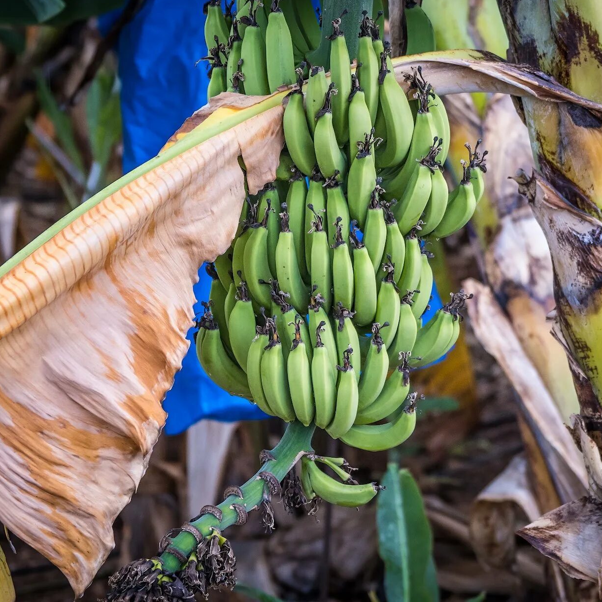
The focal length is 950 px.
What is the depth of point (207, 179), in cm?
131.2
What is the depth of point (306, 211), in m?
1.376
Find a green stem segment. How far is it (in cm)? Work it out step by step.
Pixel: (249, 492)
Edges: (164, 568), (314, 428)
Size in the image = √((314 − 164)² + (568 − 428)²) = 205 px
True size ≈ 27.0 cm
Depth = focal length × true size / size in the image = 950 × 27.0 / 205 = 125.1 cm
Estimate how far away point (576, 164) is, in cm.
148.0
